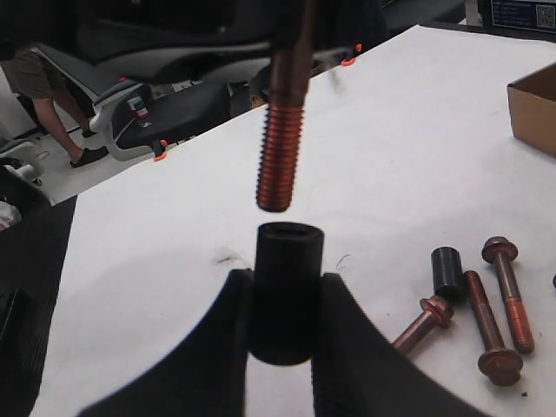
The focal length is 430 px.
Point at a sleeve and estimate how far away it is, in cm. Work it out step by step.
Pixel: (290, 247)
Edges: (278, 365), (293, 223)
Size in the image = √((293 - 278)² + (365 - 223)²) = 143 px
True size ≈ 3.7 cm
Distance from the camera = focal length · true size / size in the image = 430 · 3.7 / 143 = 11.1 cm
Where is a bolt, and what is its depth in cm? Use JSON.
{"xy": [280, 148], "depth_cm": 10.3}
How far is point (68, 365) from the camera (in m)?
0.345
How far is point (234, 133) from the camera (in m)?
0.614
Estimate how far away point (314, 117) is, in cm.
55.1
